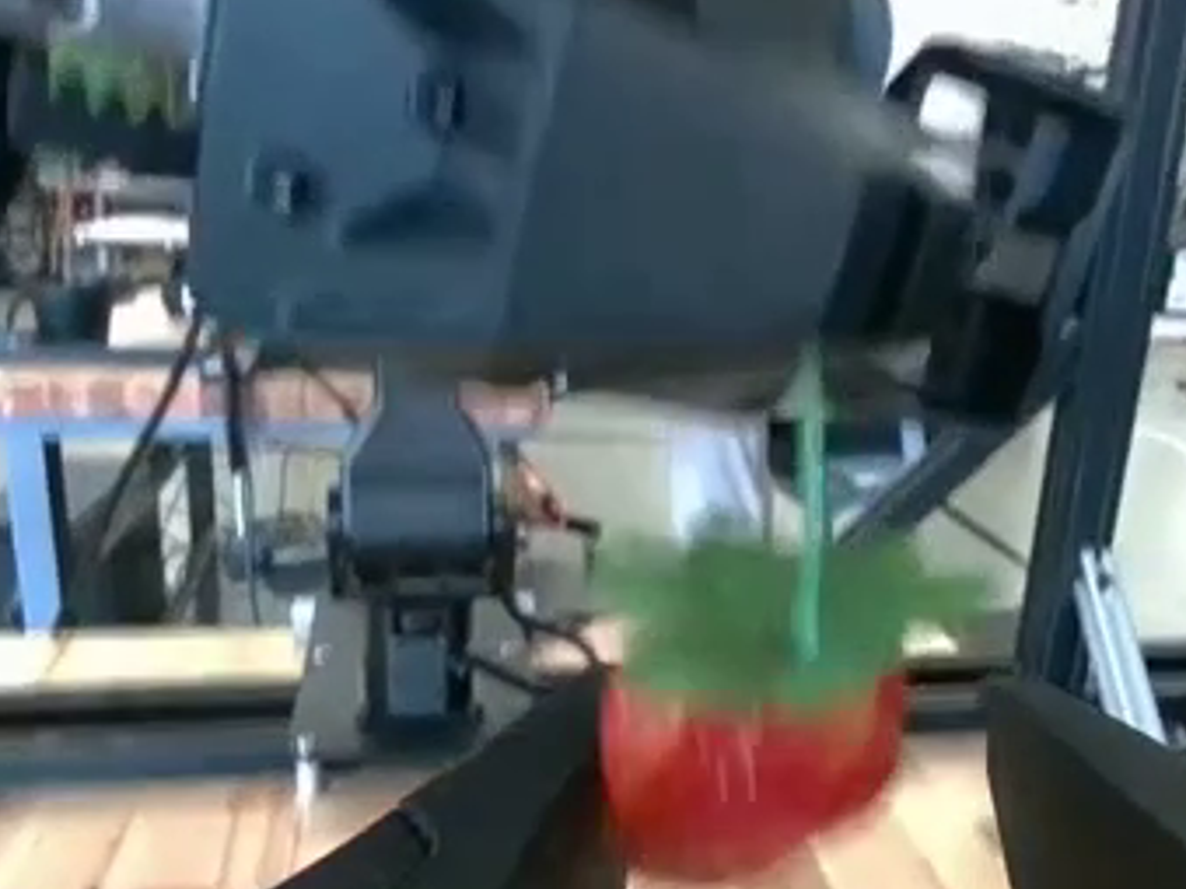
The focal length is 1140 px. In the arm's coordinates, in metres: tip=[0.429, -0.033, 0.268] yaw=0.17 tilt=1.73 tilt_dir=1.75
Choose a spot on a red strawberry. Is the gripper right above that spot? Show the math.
Red strawberry: at (750, 768)
Where the gripper would land: (818, 741)
Gap right in the picture ≈ -0.006 m
Gap up in the picture ≈ -0.013 m
Picture right, in the arm's axes = (cos(yaw), sin(yaw)) = (cos(0.17), sin(0.17)) = (0.986, 0.169)
Picture up, in the arm's axes = (-sin(yaw), cos(yaw)) = (-0.169, 0.986)
Move = gap right · picture right + gap up · picture up = -0.006 · (0.986, 0.169) + (-0.013) · (-0.169, 0.986) = (-0.004, -0.014) m
New position = tip + move = (0.429, -0.033) + (-0.004, -0.014) = (0.425, -0.047) m
Length of the move = √((-0.004)² + (-0.014)²) = 0.015 m
Lined up (within 0.02 m)? 0.015 < 0.02, so yes
